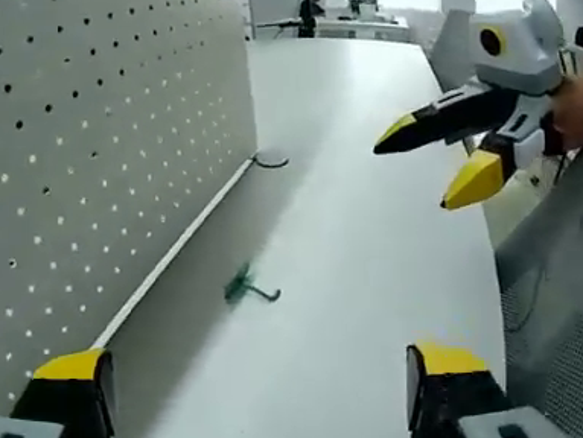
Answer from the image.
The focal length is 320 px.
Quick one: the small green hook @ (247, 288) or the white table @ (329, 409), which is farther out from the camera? the small green hook
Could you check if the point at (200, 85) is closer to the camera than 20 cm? no
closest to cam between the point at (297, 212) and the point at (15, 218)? the point at (15, 218)
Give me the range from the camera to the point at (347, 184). 44.5 cm
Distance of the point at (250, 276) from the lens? 32.1 cm
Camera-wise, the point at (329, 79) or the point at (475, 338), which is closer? the point at (475, 338)
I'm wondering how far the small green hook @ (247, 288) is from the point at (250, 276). 1.9 cm
